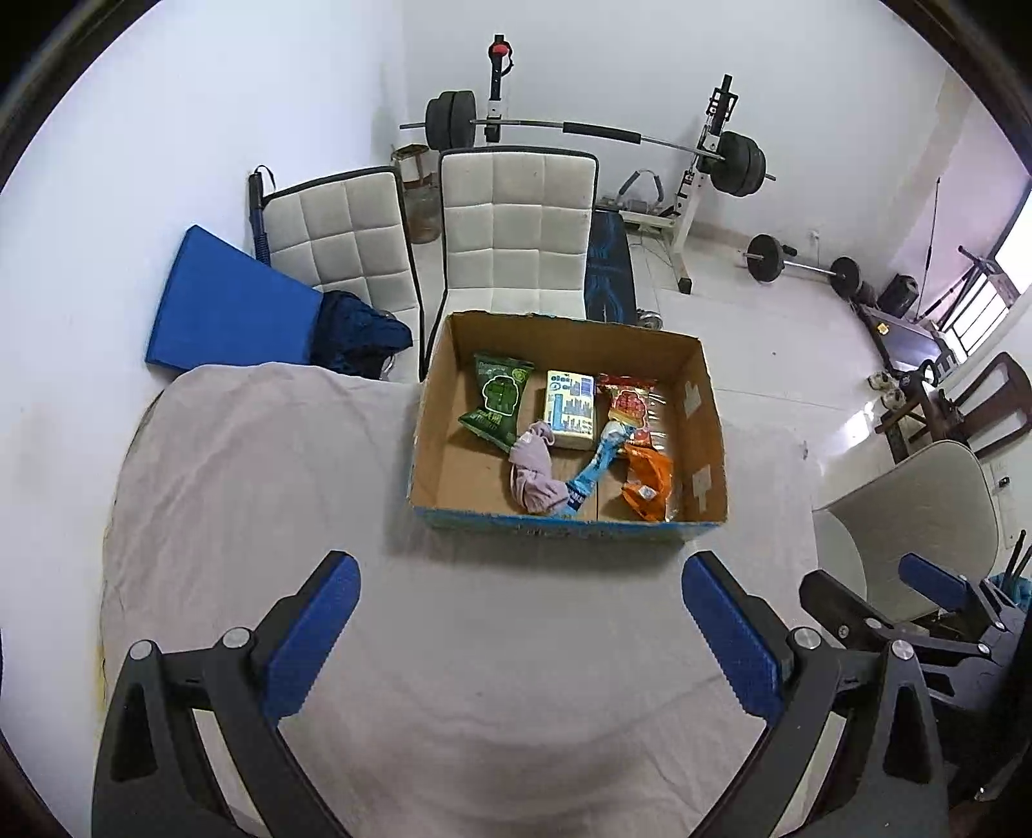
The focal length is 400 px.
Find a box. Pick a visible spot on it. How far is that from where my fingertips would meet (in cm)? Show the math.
Where the fingertips would meet: pixel (518, 539), depth ≈ 13.1 cm
Box: pixel (567, 391), depth ≈ 49.4 cm
Ahead = object depth - fingertip depth = 49.4 - 13.1 = 36.3 cm
Right of the fingertips ≈ 6.2 cm
Down from the fingertips ≈ -9.1 cm
Total distance = √(ahead² + right² + down²) = √(36.3² + 6.2² + (-9.1)²) = 37.9 cm
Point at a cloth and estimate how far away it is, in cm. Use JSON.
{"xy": [507, 685], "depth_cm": 37.4}
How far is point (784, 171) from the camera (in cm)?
142.9
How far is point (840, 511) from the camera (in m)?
0.75
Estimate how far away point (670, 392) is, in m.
0.55
